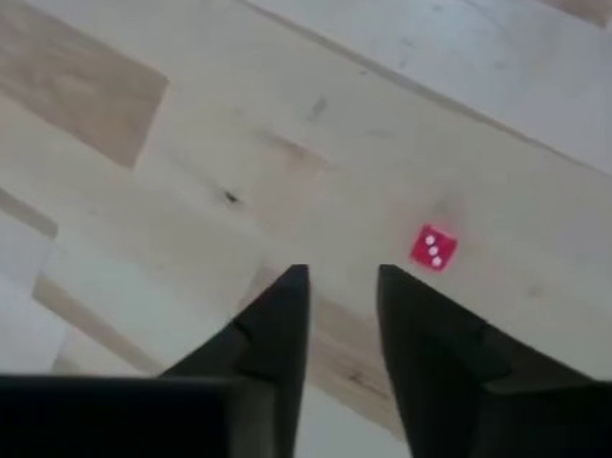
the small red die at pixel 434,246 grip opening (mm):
14
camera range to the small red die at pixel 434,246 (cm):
17
